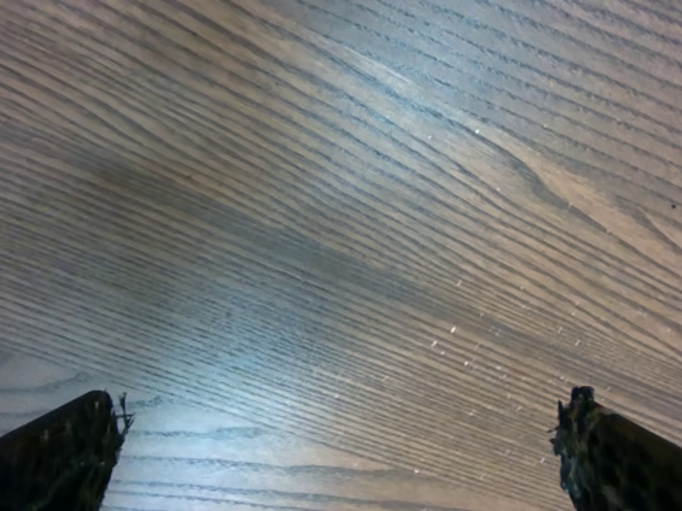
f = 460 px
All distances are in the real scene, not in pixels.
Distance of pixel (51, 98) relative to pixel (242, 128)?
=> 6.6 cm
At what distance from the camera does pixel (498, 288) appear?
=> 20.7 cm
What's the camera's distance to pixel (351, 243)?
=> 19.2 cm
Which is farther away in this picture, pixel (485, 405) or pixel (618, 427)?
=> pixel (485, 405)
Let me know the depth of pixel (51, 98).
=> 16.1 cm
